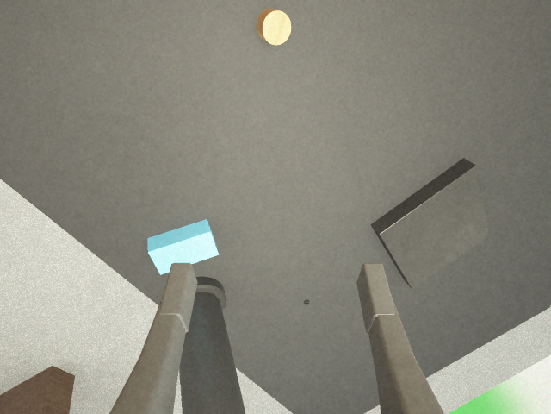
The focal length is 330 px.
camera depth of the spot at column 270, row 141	400 millimetres
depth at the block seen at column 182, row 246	411 millimetres
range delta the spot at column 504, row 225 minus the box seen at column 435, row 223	129 millimetres
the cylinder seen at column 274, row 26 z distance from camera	309 millimetres
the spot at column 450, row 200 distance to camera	535 millimetres
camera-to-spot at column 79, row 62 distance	293 millimetres
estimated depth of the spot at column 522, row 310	995 millimetres
